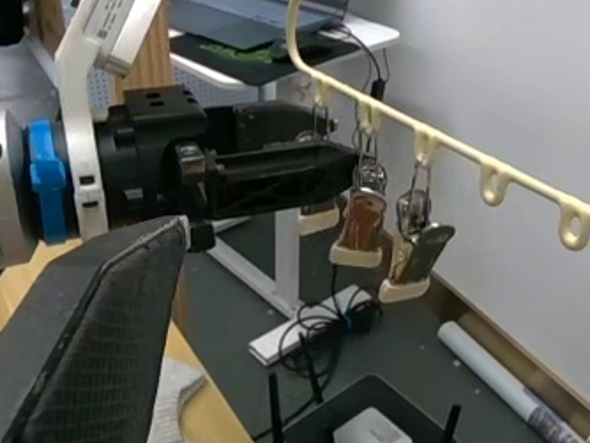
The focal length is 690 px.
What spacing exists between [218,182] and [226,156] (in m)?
0.016

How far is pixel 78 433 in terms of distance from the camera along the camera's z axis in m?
0.072

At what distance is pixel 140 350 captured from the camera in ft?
0.291

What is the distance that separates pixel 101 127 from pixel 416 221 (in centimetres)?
12.7

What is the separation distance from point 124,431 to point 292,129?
23.7 centimetres

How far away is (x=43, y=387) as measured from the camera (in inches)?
2.62

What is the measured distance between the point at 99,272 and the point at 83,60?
0.199m

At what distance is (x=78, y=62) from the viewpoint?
260 mm

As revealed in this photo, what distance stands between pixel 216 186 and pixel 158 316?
17.4 centimetres

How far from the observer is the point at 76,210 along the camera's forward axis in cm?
26.6

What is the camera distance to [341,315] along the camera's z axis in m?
1.400

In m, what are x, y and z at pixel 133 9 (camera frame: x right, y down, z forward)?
(-0.061, -0.080, 0.261)

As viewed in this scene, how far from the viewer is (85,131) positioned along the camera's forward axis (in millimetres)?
263

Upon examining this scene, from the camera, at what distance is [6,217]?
0.260 metres

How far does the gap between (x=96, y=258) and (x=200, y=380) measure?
43.1cm

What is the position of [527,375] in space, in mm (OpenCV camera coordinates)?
(439, 289, 1287)

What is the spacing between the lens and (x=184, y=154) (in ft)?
0.869

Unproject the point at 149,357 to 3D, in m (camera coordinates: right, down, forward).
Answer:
(-0.018, 0.017, 0.093)
